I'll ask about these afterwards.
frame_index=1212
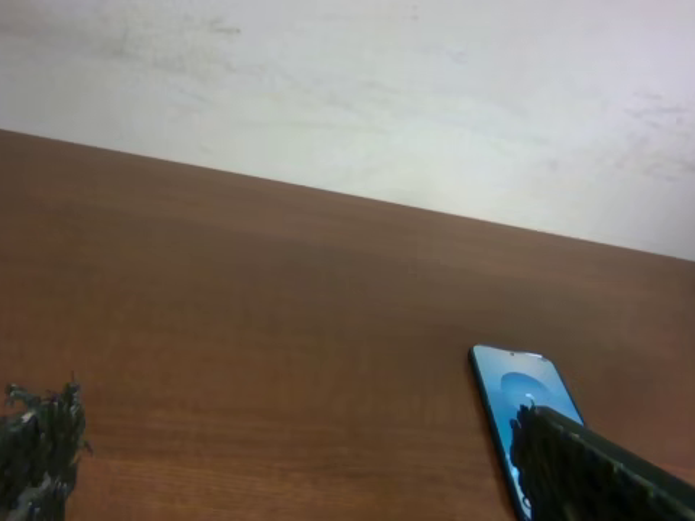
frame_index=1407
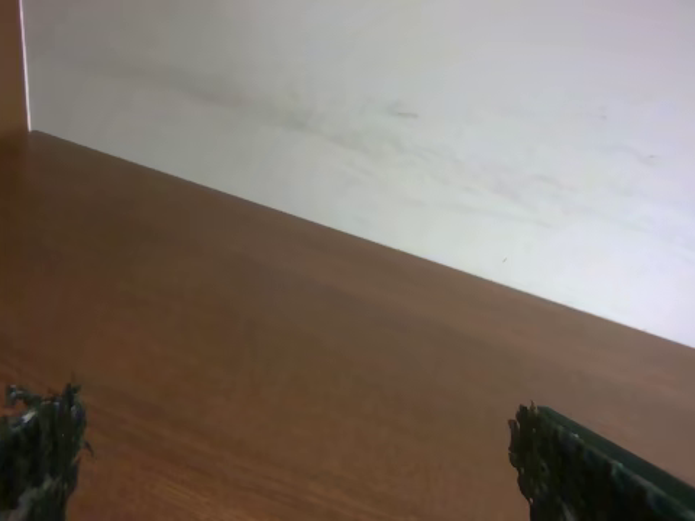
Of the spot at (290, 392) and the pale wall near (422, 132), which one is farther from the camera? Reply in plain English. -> Between the pale wall near (422, 132) and the spot at (290, 392), the more distant from the lens is the pale wall near (422, 132).
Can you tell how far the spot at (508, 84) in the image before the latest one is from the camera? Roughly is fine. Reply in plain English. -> Judging by eye, the spot at (508, 84) in the image before the latest one is 23 in from the camera.
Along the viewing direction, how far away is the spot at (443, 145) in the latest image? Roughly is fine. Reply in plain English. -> The camera's distance to the spot at (443, 145) in the latest image comes out to 23 in.
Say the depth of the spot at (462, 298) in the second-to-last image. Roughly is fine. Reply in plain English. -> The distance between the lens and the spot at (462, 298) in the second-to-last image is 19 in.
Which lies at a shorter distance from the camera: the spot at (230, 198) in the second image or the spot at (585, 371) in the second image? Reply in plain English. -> Of the spot at (230, 198) in the second image and the spot at (585, 371) in the second image, the one in front from the camera's view is the spot at (585, 371) in the second image.
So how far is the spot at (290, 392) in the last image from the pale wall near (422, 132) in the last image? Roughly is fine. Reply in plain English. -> The distance of the spot at (290, 392) in the last image from the pale wall near (422, 132) in the last image is about 14 in.
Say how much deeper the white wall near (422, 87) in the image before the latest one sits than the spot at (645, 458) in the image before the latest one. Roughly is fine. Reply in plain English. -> Relative to the spot at (645, 458) in the image before the latest one, the white wall near (422, 87) in the image before the latest one is further back by 8 in.
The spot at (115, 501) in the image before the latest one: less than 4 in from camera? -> no
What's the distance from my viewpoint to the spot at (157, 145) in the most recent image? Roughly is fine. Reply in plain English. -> The spot at (157, 145) in the most recent image appears at a camera distance of 25 in.
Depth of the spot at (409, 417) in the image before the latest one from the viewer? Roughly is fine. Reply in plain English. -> The distance between the lens and the spot at (409, 417) in the image before the latest one is 13 in.
